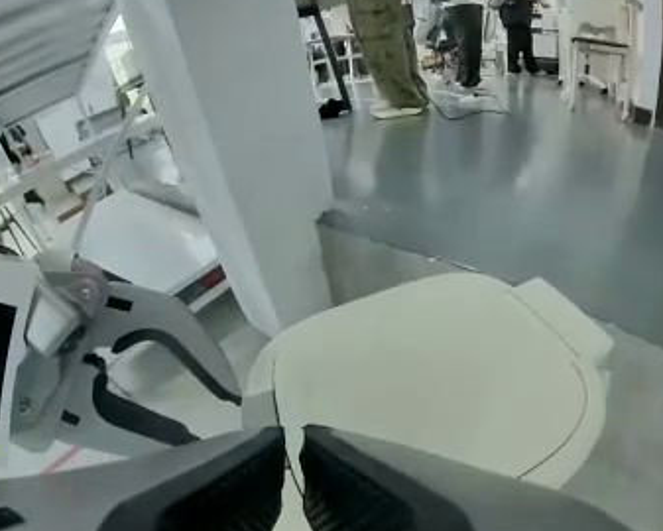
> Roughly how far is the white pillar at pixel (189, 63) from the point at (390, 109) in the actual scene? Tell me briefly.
Close to 55.6 inches.
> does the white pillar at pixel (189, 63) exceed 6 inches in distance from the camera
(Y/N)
Y
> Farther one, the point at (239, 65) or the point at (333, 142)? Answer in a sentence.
The farther one is the point at (333, 142).
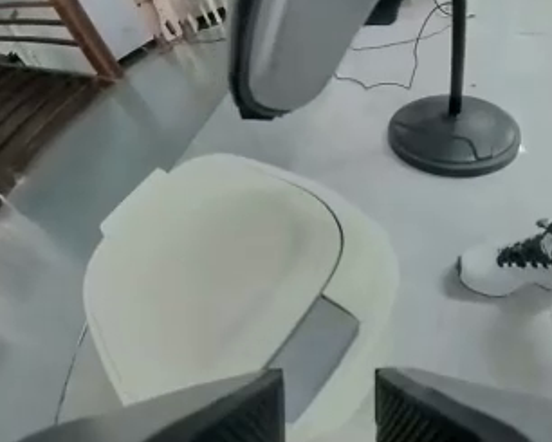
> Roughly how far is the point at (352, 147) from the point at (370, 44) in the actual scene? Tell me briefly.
Close to 33.5 inches.
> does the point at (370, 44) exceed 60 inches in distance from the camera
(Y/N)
N
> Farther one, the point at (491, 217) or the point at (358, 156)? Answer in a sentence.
The farther one is the point at (358, 156).
